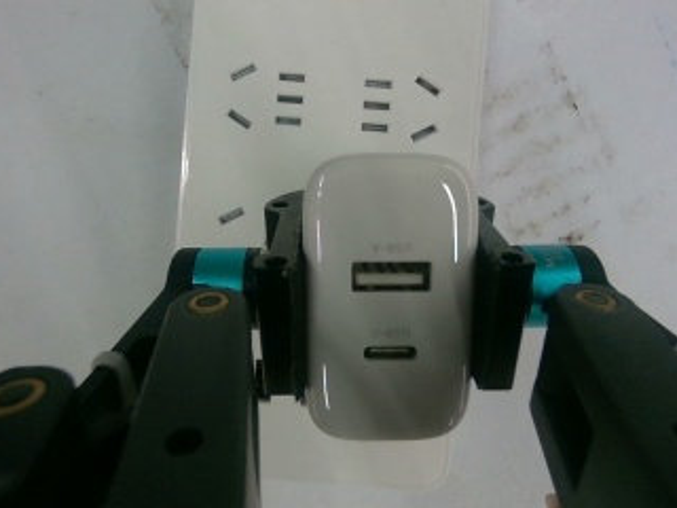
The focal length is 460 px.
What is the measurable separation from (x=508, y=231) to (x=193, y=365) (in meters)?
0.130

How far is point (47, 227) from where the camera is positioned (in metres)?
0.165

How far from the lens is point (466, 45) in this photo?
0.432 feet

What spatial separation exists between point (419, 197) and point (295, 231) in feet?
0.087

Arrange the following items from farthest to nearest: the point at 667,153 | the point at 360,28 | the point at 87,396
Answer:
the point at 667,153 → the point at 360,28 → the point at 87,396

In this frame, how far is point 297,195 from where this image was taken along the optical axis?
0.127 meters

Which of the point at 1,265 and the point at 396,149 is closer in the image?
the point at 396,149

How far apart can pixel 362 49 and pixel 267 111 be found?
0.107 feet

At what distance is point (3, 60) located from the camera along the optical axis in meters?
0.163

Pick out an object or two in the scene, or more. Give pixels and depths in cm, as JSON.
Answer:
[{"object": "strip", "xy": [335, 104], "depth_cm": 13.3}, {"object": "white rounded-rectangle USB charger plug", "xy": [390, 295], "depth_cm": 9.3}]

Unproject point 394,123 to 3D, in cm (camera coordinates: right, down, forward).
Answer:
(1.6, -3.8, 13.3)

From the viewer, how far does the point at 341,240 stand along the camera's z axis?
0.303 feet

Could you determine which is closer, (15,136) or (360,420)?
(360,420)

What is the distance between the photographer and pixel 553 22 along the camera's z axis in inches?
6.31

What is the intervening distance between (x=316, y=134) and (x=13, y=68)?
0.389 feet

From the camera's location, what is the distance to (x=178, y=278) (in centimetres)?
9.0

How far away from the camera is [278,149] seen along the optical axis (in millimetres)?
134

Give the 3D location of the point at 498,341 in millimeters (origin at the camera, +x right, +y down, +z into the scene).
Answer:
(31, 17, 90)
